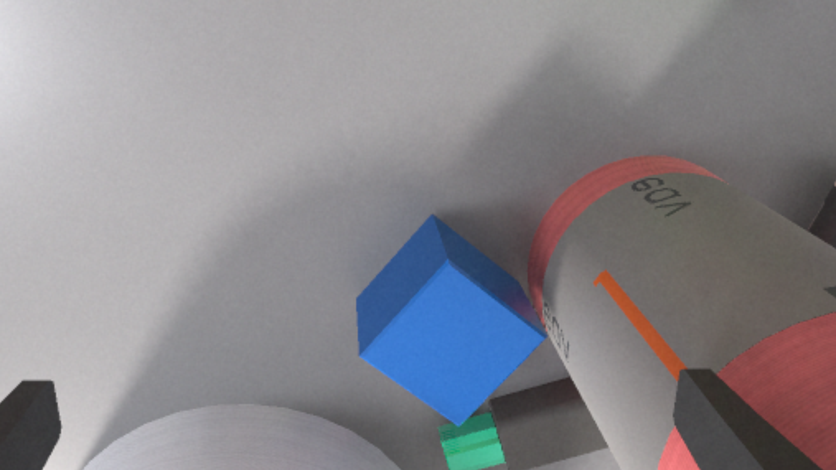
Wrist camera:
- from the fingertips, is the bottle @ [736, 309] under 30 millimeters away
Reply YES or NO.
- NO
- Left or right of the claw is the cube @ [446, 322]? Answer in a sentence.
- With the gripper as reference, the cube @ [446, 322] sits to the right.
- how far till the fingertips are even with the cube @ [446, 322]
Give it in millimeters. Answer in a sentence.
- Ignoring sideways offset, the cube @ [446, 322] is ahead of the fingertips along the tool axis by 57 millimeters.
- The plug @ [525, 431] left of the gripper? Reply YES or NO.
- NO
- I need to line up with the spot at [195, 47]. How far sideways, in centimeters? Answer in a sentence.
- Lining my fingers up with the spot at [195, 47] takes a sideways move of 4 centimeters to the left.
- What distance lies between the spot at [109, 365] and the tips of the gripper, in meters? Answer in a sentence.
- Right now, the spot at [109, 365] is 0.12 meters from the gripper tips.
